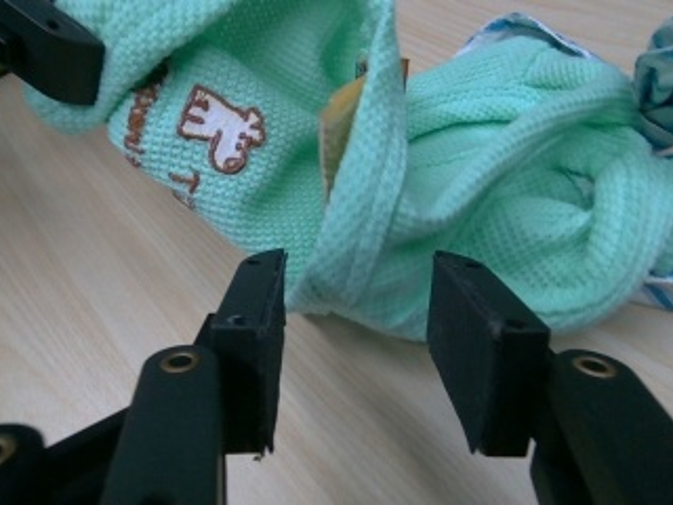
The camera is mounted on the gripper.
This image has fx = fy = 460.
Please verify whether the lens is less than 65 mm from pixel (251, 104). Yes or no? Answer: No.
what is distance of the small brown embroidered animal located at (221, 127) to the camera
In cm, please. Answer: It's about 13.1 cm away.
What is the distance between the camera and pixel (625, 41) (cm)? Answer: The depth is 22.0 cm.
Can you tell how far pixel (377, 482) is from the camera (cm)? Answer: Looks like 12.9 cm.
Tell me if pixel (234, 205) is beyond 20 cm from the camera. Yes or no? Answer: No.
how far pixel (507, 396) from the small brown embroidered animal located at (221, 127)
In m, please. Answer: About 0.103 m apart.
